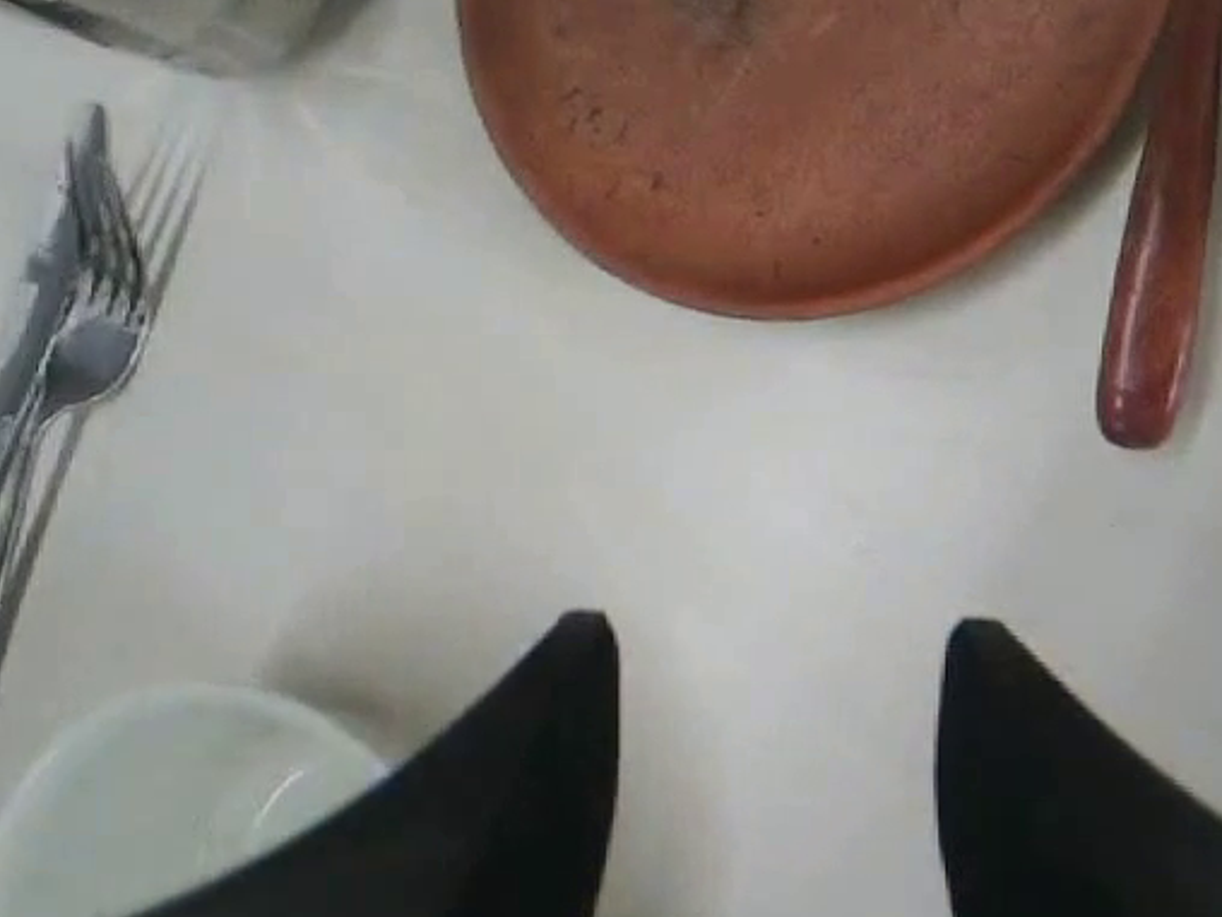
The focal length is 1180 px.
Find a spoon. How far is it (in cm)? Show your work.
Location: (1172, 188)
Opposite edges: (1143, 153), (1219, 165)
Size in pixels = sqrt((1219 - 1143)**2 + (165 - 153)**2) = 77 px
Real size ~ 1.4 cm
Depth = focal length * real size / size in pixels = 1180 * 1.4 / 77 = 21.5 cm
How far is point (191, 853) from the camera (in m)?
0.278
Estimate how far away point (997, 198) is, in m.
0.225
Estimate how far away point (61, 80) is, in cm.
30.9
